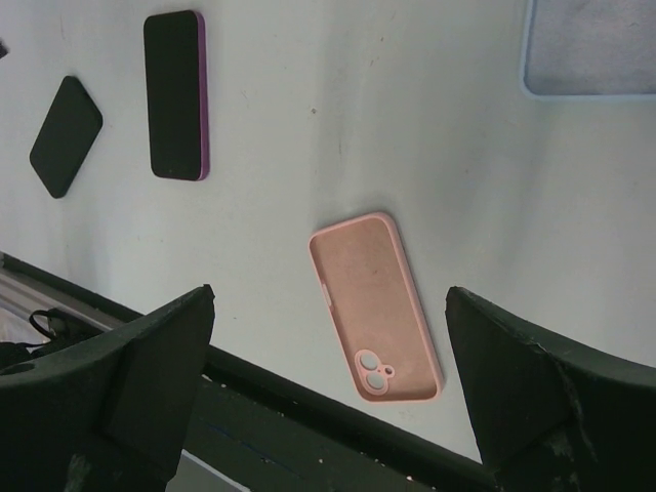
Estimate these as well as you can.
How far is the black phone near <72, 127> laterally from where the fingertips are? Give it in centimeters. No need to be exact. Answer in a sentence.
In the left-right direction, the black phone near <72, 127> is displaced from the claw by 30 centimeters to the left.
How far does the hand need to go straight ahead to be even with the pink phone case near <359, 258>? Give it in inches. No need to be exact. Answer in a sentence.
The remaining forward travel before the fingers are even with the pink phone case near <359, 258> is 4 inches.
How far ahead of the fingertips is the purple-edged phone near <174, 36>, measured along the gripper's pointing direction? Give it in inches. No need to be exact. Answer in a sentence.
The forward distance from the fingertips along the approach axis to the purple-edged phone near <174, 36> is 11 inches.
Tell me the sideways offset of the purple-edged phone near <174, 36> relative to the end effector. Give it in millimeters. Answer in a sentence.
Centering the tool tip on the purple-edged phone near <174, 36> calls for a sideways translation of 140 millimeters to the left.
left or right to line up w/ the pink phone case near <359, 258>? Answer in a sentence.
In the photo, the pink phone case near <359, 258> is found to the right of the gripper.
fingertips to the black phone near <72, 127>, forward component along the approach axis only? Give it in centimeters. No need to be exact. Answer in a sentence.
The approach depth from the fingertips to the black phone near <72, 127> is about 31 centimeters.
